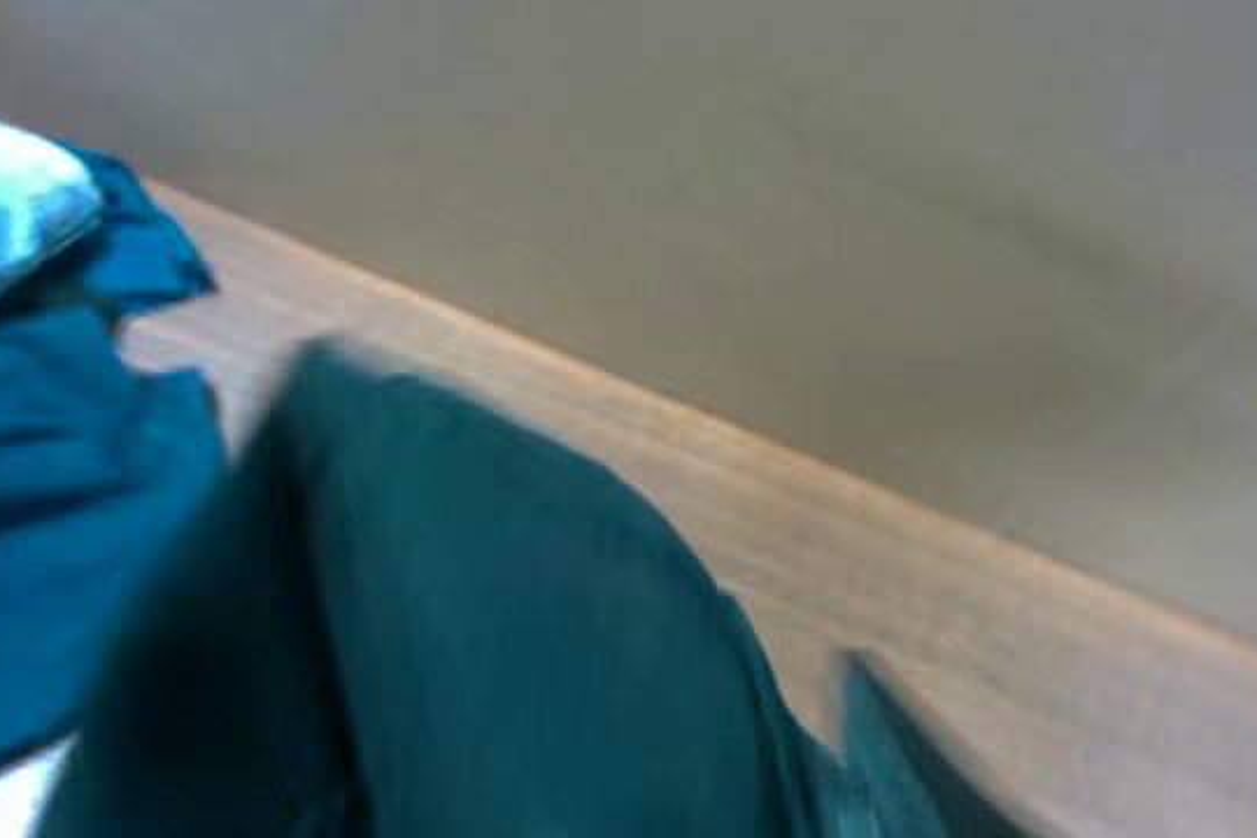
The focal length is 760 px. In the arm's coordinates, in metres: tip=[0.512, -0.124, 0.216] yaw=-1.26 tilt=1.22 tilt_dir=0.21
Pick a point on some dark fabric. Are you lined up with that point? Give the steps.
Dark fabric: pixel (98, 457)
Spot straight below the gripper: below the image
Error right in the image ≈ -0.206 m
Error up in the image ≈ 0.156 m
Image right, in the arm's axes = (cos(yaw), sin(yaw)) = (cos(-1.26), sin(-1.26)) = (0.306, -0.952)
Image up, in the arm's axes = (-sin(yaw), cos(yaw)) = (0.952, 0.306)
Move = error right · image right + error up · image up = -0.206 · (0.306, -0.952) + 0.156 · (0.952, 0.306) = (0.085, 0.244) m
New position = tip + move = (0.512, -0.124) + (0.085, 0.244) = (0.597, 0.120) m
Length of the move = √(0.085² + 0.244²) = 0.258 m
Lined up (within 0.02 m)? 0.258 ≥ 0.02, so no
